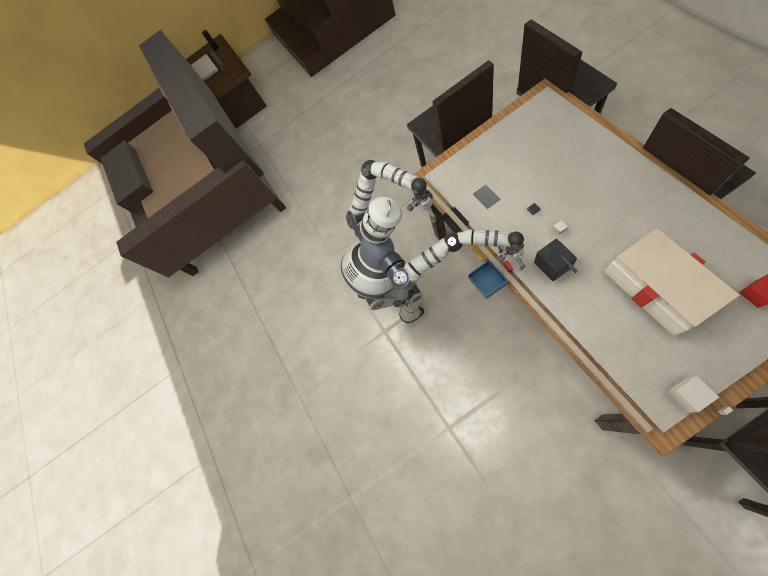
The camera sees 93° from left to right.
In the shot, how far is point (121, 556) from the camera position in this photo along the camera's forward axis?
8.738ft

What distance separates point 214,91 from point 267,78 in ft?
2.46

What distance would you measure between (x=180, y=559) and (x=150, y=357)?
156.5cm

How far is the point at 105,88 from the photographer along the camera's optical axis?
377.9 cm

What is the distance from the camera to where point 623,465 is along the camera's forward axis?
209.5 cm

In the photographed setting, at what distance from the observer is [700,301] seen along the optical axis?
149.2 centimetres

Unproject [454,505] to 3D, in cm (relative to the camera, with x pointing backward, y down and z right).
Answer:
(-224.1, 133.9, 43.4)

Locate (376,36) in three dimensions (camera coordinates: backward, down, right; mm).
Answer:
(-3789, -2619, -78)

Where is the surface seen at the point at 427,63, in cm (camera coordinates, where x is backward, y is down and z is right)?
(-348.7, -215.1, 41.7)

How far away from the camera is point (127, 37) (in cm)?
356.9

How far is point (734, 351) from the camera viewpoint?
1534 mm

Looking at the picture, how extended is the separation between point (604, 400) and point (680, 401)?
76.9 cm

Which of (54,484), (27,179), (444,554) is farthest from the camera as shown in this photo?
(27,179)

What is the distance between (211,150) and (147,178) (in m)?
0.92

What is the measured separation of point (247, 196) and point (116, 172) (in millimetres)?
1135

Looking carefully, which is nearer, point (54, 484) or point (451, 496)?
point (451, 496)

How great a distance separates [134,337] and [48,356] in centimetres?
99.1

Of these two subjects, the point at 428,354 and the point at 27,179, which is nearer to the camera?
the point at 428,354

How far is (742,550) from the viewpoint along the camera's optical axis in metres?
1.86

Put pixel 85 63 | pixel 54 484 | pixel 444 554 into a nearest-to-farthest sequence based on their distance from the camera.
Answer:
pixel 444 554 → pixel 54 484 → pixel 85 63

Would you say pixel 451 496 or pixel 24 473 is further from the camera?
pixel 24 473

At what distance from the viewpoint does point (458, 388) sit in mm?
2457

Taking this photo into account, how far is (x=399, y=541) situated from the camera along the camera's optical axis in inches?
88.66
